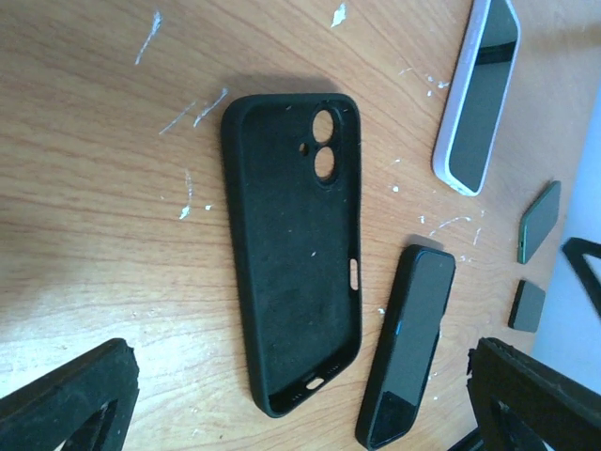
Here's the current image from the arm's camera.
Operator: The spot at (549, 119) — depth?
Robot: Estimated at 0.474 metres.
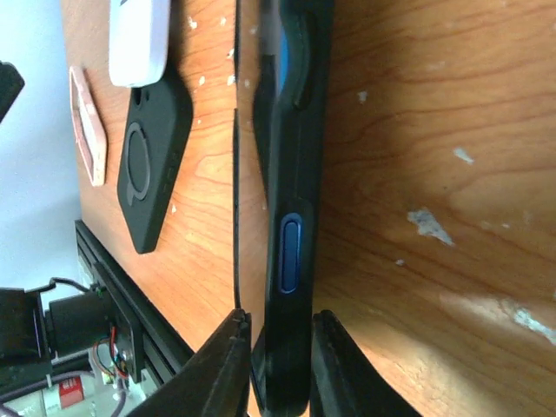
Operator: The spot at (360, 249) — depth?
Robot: Estimated at 0.107 metres.
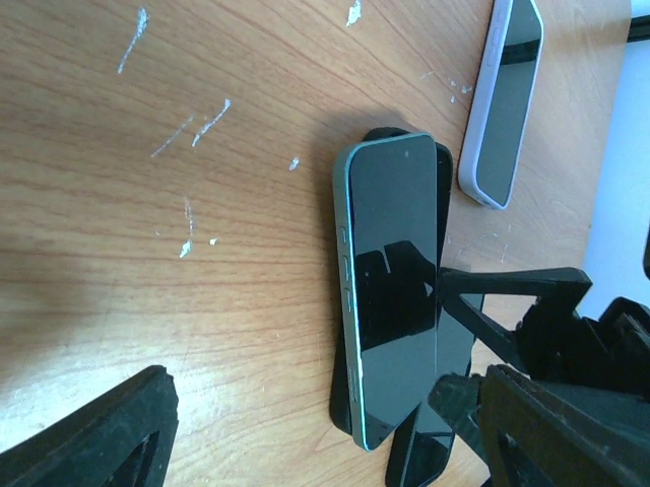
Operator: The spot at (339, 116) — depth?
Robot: Estimated at 0.168 metres.
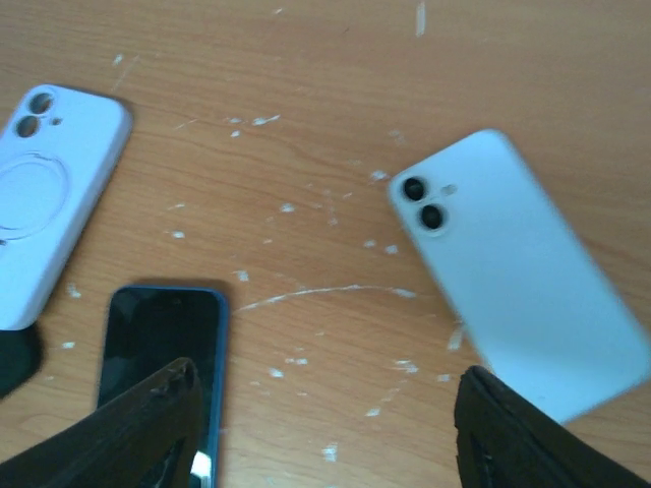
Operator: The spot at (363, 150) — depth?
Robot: Estimated at 0.232 metres.
